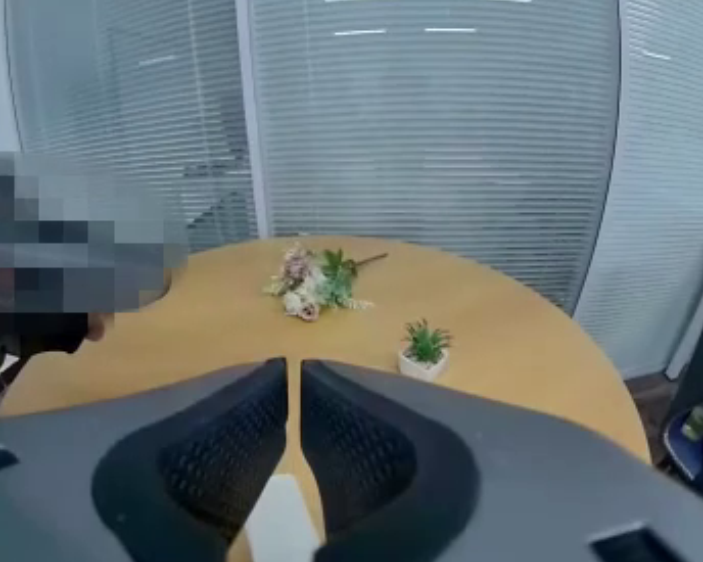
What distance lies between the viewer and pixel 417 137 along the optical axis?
2.681ft

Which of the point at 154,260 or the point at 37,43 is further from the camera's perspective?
the point at 37,43

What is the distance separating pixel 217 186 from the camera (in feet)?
2.982

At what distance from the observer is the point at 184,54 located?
680 mm

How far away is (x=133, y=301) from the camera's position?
5.41 inches

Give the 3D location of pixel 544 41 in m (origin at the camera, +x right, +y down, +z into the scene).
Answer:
(0.594, -0.628, 0.662)

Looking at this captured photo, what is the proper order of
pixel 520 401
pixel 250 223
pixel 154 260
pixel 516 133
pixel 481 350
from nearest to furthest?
pixel 154 260 → pixel 520 401 → pixel 481 350 → pixel 516 133 → pixel 250 223

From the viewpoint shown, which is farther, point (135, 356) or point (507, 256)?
point (507, 256)

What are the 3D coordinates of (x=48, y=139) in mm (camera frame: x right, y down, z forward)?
(-1269, -530, 806)

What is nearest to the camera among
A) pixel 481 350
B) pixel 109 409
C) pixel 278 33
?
pixel 109 409

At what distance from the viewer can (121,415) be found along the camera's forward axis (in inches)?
2.40

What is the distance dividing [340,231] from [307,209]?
12.6cm

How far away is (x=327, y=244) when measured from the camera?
87.6 cm

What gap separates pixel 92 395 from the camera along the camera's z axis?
0.376 meters

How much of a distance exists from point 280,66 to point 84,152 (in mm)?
874

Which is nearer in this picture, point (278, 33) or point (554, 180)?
point (278, 33)

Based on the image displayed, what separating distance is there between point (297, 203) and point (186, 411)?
2.965ft

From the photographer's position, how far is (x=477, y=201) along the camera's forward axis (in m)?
0.903

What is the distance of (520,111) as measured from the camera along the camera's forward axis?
0.767m

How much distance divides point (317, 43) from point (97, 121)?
0.874 m

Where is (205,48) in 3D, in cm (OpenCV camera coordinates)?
(-42.3, -69.0, 67.4)

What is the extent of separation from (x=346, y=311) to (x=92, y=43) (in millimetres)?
1239

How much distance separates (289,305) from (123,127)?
911 millimetres
